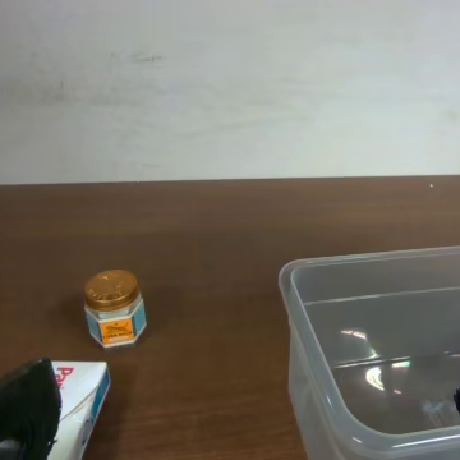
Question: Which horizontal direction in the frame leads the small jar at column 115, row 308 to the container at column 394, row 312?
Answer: right

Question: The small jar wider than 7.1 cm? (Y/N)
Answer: N

